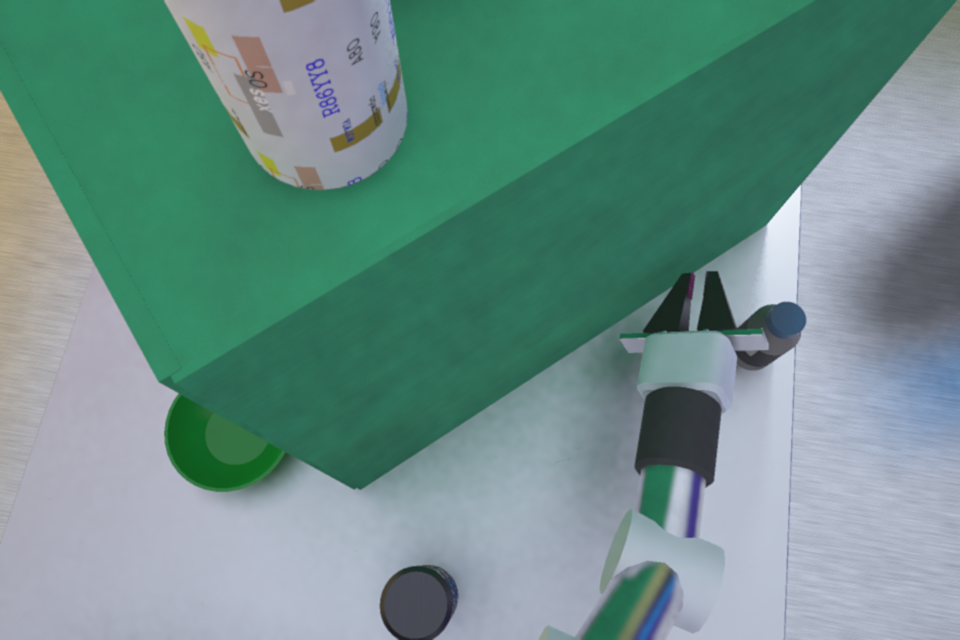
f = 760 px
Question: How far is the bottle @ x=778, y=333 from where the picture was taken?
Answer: The depth of the bottle @ x=778, y=333 is 65.0 cm.

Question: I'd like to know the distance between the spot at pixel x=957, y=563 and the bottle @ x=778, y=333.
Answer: In the real scene, the spot at pixel x=957, y=563 and the bottle @ x=778, y=333 are separated by 118.6 cm, point to point.

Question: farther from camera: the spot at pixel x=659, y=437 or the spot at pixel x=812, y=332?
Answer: Seen from the camera, of the spot at pixel x=659, y=437 and the spot at pixel x=812, y=332 the further one is the spot at pixel x=812, y=332.

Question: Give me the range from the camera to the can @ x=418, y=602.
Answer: The range from the camera to the can @ x=418, y=602 is 54.6 cm.

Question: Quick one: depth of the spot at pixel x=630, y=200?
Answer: From the viewpoint of this photo, the spot at pixel x=630, y=200 is 42.1 cm away.

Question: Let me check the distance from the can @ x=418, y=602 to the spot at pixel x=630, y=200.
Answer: The real-world distance between the can @ x=418, y=602 and the spot at pixel x=630, y=200 is approximately 32.2 cm.

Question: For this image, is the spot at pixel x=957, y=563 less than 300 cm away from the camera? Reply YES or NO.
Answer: YES

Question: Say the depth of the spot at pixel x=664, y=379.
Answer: The distance between the lens and the spot at pixel x=664, y=379 is 59.8 cm.

